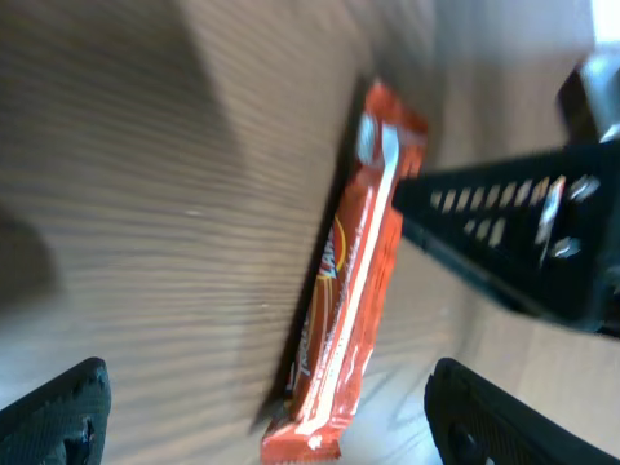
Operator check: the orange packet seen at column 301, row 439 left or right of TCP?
right

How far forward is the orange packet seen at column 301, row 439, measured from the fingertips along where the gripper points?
around 6 centimetres

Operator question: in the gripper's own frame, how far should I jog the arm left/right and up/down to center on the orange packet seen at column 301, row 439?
right 2 centimetres, then down 10 centimetres

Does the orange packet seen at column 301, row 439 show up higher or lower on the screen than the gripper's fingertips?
lower

